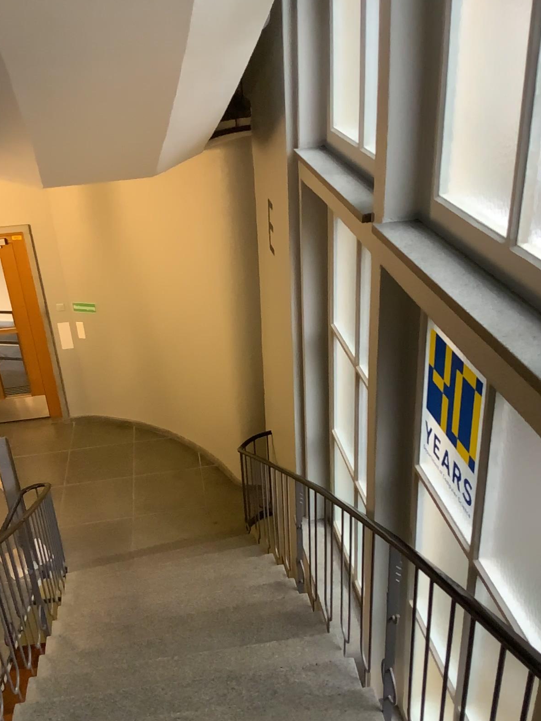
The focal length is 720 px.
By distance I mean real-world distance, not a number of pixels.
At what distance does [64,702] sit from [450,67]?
3138 millimetres

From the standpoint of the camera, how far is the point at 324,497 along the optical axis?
411 centimetres

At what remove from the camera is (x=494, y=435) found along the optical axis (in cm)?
251

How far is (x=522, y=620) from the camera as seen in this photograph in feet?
8.09

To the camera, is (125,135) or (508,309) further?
(125,135)

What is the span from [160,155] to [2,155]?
949 mm

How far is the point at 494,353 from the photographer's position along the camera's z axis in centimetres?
193

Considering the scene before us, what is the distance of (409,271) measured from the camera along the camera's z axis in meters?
2.59

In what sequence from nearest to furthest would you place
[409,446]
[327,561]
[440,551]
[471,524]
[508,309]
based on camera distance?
1. [508,309]
2. [471,524]
3. [440,551]
4. [409,446]
5. [327,561]

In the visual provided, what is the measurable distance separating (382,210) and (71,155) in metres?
2.21

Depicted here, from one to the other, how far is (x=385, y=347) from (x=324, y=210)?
146cm

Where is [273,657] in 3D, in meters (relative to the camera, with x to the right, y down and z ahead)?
(0.01, 1.52, 3.68)

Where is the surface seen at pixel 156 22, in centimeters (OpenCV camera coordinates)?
(-45, -133, 283)

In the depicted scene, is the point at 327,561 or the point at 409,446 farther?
the point at 327,561

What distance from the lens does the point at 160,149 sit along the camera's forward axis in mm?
4491

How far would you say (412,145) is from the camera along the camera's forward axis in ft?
9.29

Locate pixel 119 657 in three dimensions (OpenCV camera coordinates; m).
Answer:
(-0.80, 1.58, 3.81)

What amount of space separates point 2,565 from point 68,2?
2.49 m

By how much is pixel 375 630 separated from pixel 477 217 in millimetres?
1819

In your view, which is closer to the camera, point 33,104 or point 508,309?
point 508,309

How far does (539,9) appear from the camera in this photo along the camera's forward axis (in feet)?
6.42

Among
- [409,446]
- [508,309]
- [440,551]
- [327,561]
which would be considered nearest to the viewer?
[508,309]

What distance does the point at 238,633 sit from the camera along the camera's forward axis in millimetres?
4042
